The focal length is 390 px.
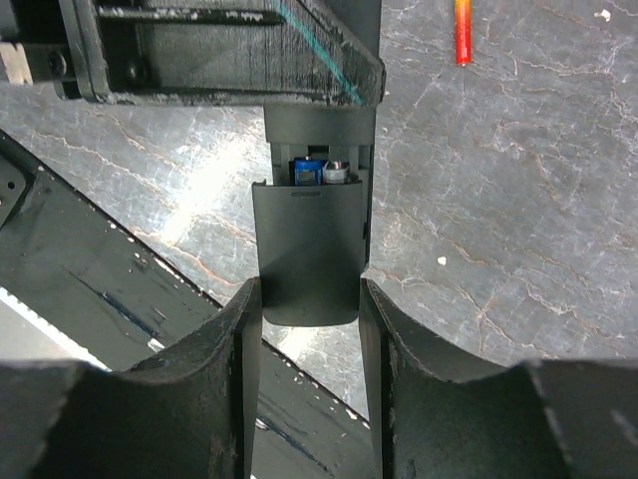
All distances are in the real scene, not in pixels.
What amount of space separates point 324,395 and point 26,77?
31.5cm

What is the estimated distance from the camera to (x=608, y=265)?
30.2 cm

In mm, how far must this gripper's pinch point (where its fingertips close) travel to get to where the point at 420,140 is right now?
191

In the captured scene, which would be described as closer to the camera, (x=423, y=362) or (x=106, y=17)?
(x=423, y=362)

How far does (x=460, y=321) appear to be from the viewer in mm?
321

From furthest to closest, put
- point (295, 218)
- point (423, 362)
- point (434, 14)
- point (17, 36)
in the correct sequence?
point (434, 14)
point (295, 218)
point (17, 36)
point (423, 362)

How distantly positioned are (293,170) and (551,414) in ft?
0.39

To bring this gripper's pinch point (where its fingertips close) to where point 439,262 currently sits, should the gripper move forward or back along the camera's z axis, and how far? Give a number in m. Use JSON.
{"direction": "forward", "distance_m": 0.163}

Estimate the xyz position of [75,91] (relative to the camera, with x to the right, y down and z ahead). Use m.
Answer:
(-0.074, -0.045, 0.118)

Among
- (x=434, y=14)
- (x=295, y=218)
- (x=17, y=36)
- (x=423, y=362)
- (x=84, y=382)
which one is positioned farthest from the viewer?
(x=434, y=14)

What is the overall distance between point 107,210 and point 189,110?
11.1 centimetres

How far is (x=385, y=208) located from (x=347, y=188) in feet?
0.59

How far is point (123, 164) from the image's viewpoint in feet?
1.04

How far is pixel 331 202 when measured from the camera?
133mm

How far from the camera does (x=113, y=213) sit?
0.33 meters

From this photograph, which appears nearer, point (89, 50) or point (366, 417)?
point (89, 50)

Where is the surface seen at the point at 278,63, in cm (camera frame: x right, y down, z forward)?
(-1.2, -5.3, 11.7)

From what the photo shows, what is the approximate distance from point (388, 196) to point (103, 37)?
232 mm

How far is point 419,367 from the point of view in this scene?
69 mm

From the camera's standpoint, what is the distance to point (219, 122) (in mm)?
305

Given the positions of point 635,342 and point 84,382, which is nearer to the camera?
point 84,382

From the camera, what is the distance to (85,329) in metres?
0.35

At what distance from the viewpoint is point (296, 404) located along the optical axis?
0.35 m

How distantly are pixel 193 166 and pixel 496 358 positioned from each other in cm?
29.7

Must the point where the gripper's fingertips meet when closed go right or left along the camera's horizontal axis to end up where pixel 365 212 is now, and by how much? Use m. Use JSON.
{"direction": "right", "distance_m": 0.020}

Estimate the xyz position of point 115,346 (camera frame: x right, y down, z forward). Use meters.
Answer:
(-0.183, 0.096, 0.349)

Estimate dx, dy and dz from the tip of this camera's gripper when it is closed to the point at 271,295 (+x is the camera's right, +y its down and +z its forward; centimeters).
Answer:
(-1.5, 0.3, 0.0)
